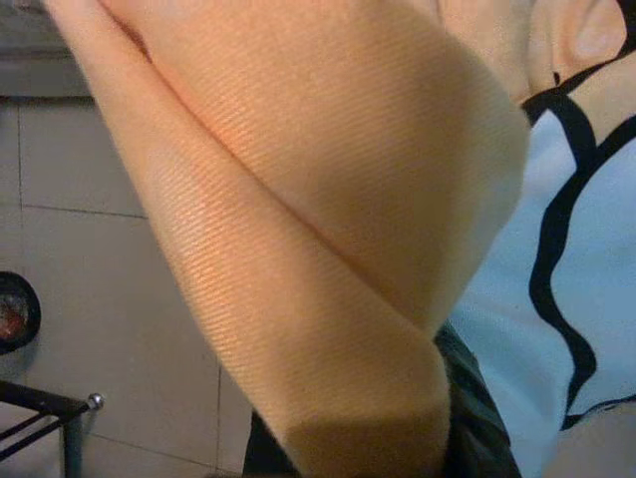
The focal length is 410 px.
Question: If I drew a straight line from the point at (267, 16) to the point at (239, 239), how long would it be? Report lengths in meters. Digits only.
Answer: 0.031

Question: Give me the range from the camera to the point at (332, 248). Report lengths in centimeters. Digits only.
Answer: 5.7

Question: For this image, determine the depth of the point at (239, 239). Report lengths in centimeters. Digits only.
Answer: 5.5

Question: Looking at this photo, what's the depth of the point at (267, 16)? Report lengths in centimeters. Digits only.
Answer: 5.6

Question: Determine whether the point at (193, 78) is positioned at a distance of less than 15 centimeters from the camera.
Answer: Yes

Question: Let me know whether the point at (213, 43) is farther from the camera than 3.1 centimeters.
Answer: Yes

